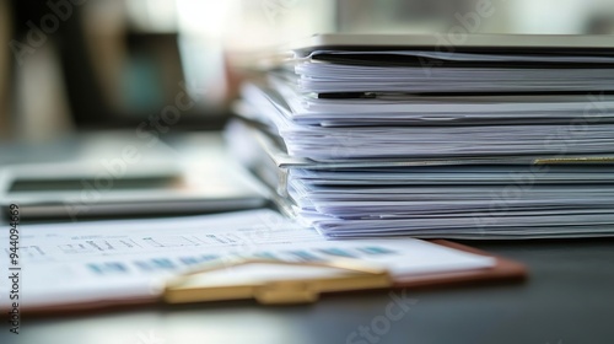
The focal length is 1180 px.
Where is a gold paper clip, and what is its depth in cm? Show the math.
Pixel: (272, 285)
Edge pixels: (166, 288), (389, 275)
Apparent span = √((389 - 166)² + (288 - 275)²) = 223 px
Real span ≈ 9.9 cm
Depth = focal length × real span / apparent span = 1180 × 9.9 / 223 = 52.4 cm
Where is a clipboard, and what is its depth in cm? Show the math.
Pixel: (302, 288)
Edge pixels: (22, 310), (523, 265)
Apparent span = √((523 - 22)² + (310 - 265)²) = 503 px
Real span ≈ 22.6 cm
Depth = focal length × real span / apparent span = 1180 × 22.6 / 503 = 53.0 cm
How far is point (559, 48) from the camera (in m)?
0.63
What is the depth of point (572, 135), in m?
0.64
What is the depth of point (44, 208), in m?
0.72
